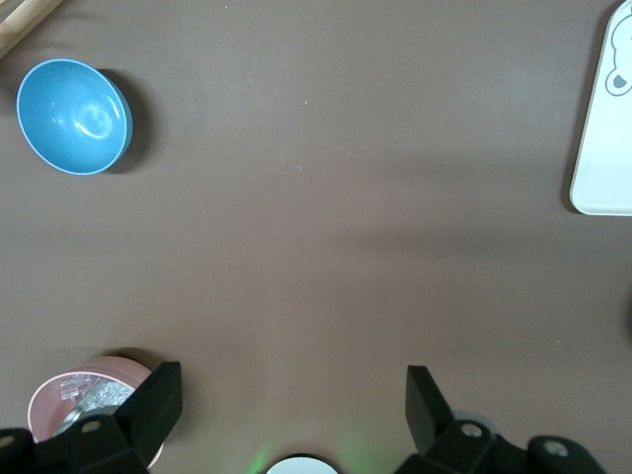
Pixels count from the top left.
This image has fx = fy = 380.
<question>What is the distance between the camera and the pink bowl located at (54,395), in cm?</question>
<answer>57.7 cm, roughly.</answer>
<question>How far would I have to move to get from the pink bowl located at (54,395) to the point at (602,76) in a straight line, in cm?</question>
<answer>They're about 88.5 cm apart.</answer>
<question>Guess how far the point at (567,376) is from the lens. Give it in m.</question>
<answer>It's roughly 0.612 m from the lens.</answer>
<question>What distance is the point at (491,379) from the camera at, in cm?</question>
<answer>Depth: 61.7 cm.</answer>
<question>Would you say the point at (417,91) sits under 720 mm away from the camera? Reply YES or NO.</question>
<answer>YES</answer>
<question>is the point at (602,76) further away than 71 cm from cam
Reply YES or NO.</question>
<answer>NO</answer>
